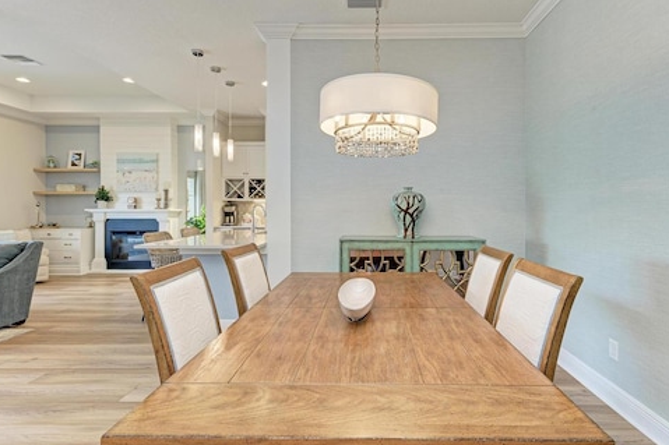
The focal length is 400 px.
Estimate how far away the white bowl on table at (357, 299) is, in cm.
152.7
